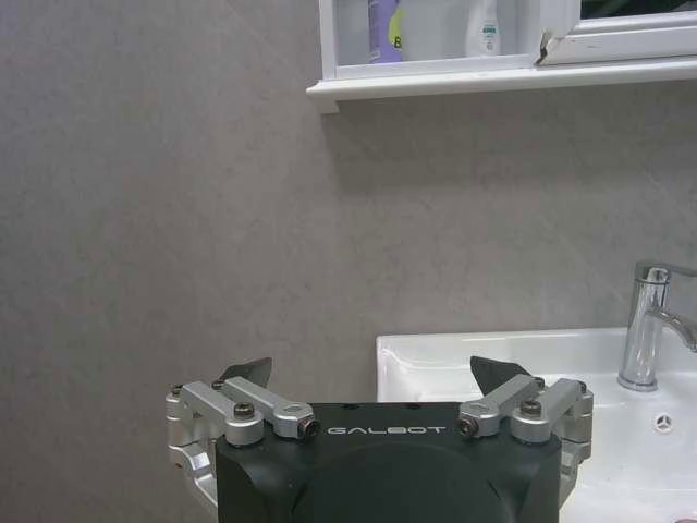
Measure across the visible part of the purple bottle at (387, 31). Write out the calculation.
Real span ≈ 4.0 cm
Endpoints: (370, 31), (400, 31)
Apparent span = 400 - 370 = 30 px
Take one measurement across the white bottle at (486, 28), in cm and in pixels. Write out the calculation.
Real span ≈ 4.1 cm
Endpoints: (467, 28), (499, 28)
Apparent span = 499 - 467 = 32 px
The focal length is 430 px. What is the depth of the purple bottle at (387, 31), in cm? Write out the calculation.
Distance from the camera = focal length · real span / apparent span = 430 · 4.0 / 30 = 57.3 cm
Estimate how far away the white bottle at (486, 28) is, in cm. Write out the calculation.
Distance from the camera = focal length · real span / apparent span = 430 · 4.1 / 32 = 55.1 cm
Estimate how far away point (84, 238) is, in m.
0.73
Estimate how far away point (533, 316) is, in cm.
70.8
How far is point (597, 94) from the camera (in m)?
0.64
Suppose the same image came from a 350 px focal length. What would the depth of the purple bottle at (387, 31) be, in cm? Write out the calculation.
Distance from the camera = focal length · real span / apparent span = 350 · 4.0 / 30 = 46.7 cm
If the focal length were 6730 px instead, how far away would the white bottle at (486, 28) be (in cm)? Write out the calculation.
Distance from the camera = focal length · real span / apparent span = 6730 · 4.1 / 32 = 862.3 cm
